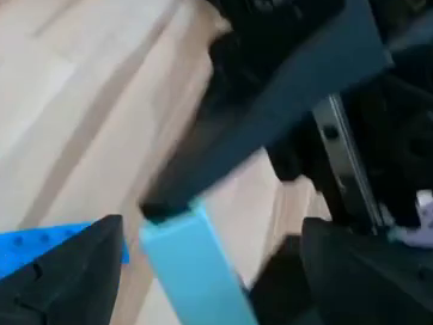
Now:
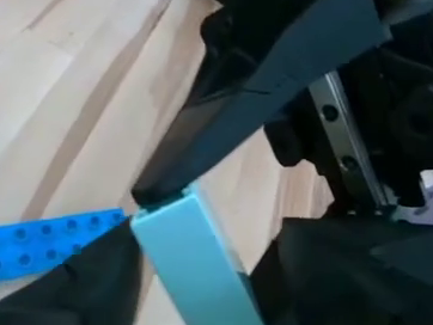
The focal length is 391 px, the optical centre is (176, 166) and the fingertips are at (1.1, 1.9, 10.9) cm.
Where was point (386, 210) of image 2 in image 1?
[382, 230]
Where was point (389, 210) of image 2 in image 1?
[385, 230]
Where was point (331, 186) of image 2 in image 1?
[328, 204]
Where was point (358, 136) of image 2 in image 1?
[357, 156]
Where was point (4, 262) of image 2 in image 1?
[1, 269]
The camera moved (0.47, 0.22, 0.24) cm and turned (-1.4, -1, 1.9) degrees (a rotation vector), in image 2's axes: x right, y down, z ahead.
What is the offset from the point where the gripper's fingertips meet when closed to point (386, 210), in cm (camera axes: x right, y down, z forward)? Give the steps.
Same point in image 1: (382, 230)
Lens distortion: small
With the camera's turn undone = (382, 230) rotated by (1.4, 1, -1.9) degrees = (392, 214)
Parallax in x = 392 − 386 = 6 px, too small to triangulate
Estimated depth ≈ 13.8 cm
Right of the camera = (x − centre x) × depth ÷ focal length = (386 − 176) × 13.8 ÷ 391 = 7.4 cm
Down from the camera = (y − centre y) × depth ÷ focal length = (210 − 166) × 13.8 ÷ 391 = 1.6 cm
From the fingertips = (right, down, depth) − fingertips = (7.4, 1.6, 13.8) − (1.1, 1.9, 10.9) = (6.3, -0.3, 2.9) cm
Between the fingers? no
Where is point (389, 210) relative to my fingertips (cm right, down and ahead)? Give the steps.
Same point in image 1: (385, 230)
Lens distortion: small
With the camera's turn undone = (385, 230) rotated by (1.4, 1, -1.9) degrees = (395, 214)
Parallax in x = 395 − 389 = 6 px, too small to triangulate
Estimated depth ≈ 13.7 cm
Right of the camera = (x − centre x) × depth ÷ focal length = (389 − 176) × 13.7 ÷ 391 = 7.5 cm
Down from the camera = (y − centre y) × depth ÷ focal length = (210 − 166) × 13.7 ÷ 391 = 1.5 cm
From the fingertips = (right, down, depth) − fingertips = (7.5, 1.5, 13.7) − (1.1, 1.9, 10.9) = (6.4, -0.4, 2.8) cm
Between the fingers? no
